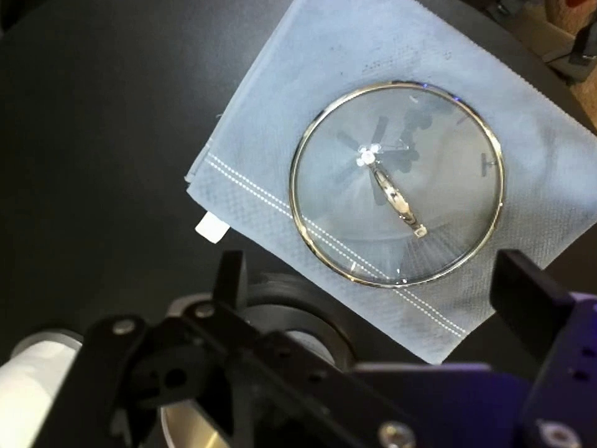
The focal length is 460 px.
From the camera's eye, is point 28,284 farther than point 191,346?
Yes

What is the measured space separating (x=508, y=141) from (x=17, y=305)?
2.345 feet

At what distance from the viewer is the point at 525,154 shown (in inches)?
20.37

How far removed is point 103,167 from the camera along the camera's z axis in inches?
23.80

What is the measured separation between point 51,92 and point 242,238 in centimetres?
31.4

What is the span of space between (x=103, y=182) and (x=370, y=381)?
594mm

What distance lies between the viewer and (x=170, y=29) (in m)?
0.548

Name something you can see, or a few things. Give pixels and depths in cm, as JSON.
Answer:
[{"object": "pot", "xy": [189, 426], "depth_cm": 60.6}]

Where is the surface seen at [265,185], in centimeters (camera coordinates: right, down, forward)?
(-4.2, -4.9, 57.5)

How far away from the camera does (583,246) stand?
1.762 feet

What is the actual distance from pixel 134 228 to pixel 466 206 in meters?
0.430

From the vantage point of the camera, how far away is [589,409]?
0.248 ft

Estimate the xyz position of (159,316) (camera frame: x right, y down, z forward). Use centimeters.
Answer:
(-20.0, 13.3, 65.1)

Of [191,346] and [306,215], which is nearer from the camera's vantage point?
[191,346]

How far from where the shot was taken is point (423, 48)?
0.507m

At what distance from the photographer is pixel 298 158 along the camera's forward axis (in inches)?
21.85

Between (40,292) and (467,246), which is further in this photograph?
(40,292)

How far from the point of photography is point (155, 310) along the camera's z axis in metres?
0.649
